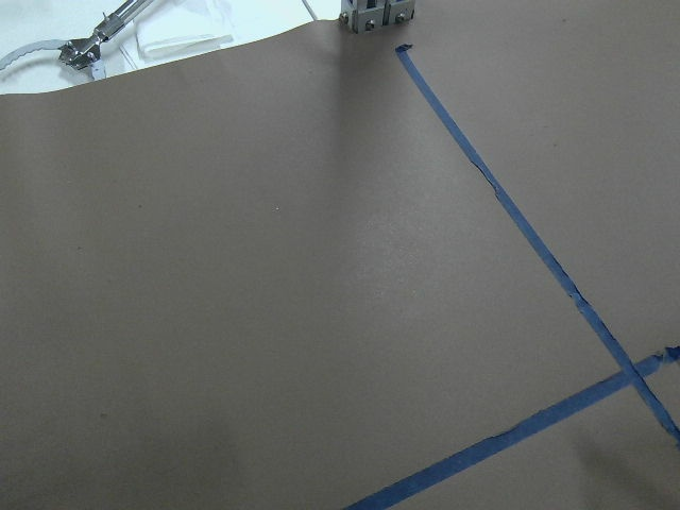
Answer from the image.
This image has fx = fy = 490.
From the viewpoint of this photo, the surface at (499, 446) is 30.2 centimetres away.
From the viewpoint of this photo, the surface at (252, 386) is 31.3 centimetres away.
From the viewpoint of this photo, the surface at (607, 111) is 44.7 centimetres away.
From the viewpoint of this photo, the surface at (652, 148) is 42.8 centimetres away.
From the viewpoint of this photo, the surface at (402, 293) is 34.9 centimetres away.
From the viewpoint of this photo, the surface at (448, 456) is 29.8 centimetres away.
